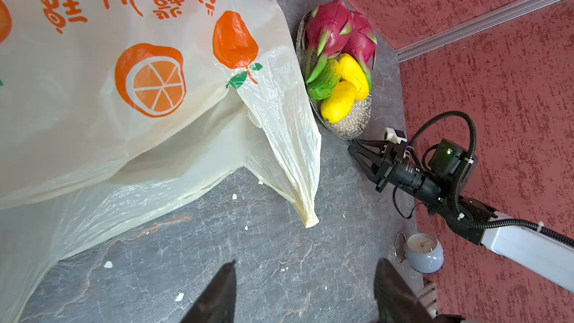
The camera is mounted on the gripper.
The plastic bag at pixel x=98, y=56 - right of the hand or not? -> No.
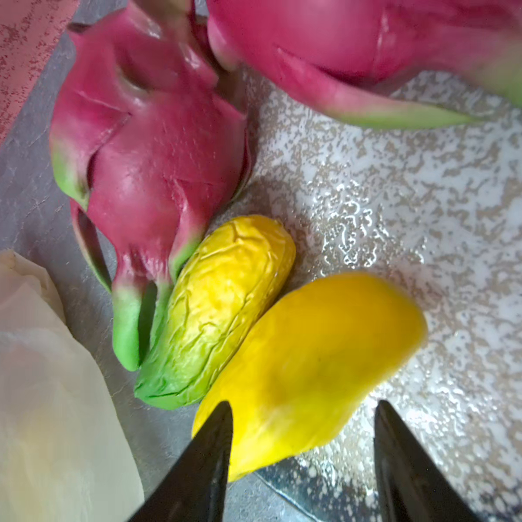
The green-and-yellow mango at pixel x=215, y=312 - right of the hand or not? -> No.
